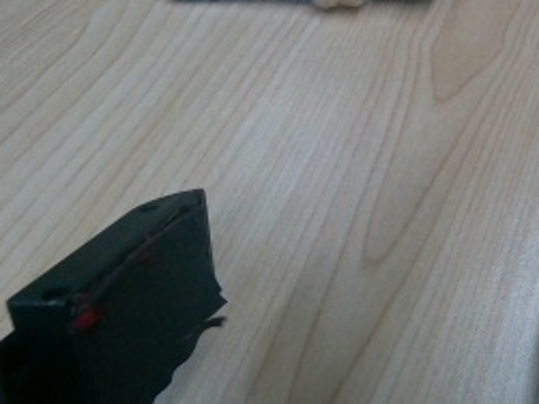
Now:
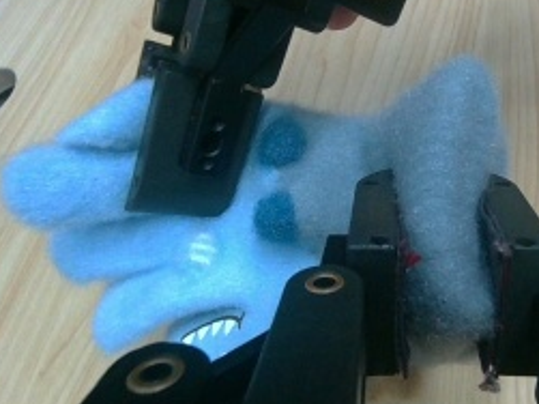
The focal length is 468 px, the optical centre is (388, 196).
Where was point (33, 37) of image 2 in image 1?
out of view
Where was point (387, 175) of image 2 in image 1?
moved
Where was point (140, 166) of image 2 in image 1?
out of view
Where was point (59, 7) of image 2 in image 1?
out of view
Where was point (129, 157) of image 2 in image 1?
out of view
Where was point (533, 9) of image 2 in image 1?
out of view
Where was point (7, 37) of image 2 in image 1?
out of view
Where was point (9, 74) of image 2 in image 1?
out of view
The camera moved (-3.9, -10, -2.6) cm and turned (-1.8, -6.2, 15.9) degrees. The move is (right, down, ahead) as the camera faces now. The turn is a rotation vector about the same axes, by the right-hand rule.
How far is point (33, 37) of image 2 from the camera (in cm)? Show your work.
Match in image 1: out of view, so can't triangulate
Estimated depth ≈ 35.2 cm
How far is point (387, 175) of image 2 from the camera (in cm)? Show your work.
Match in image 1: it moved, so can't triangulate
Estimated depth ≈ 9.9 cm
